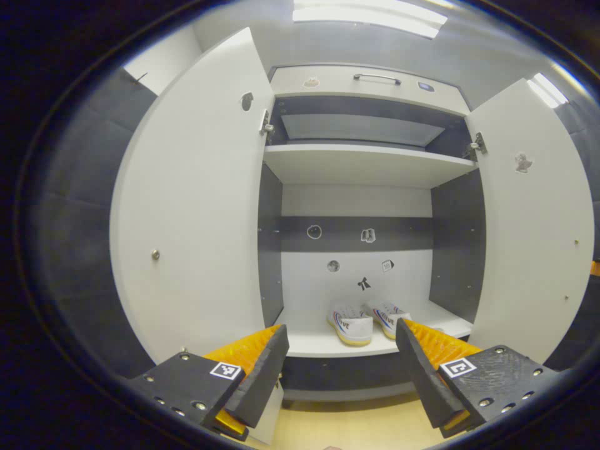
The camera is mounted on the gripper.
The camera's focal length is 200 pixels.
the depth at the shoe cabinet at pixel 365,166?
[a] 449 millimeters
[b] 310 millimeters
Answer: [a]
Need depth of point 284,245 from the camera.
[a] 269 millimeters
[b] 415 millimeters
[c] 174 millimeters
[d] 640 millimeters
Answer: [d]
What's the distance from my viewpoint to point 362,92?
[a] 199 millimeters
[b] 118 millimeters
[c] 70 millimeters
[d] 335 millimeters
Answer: [d]
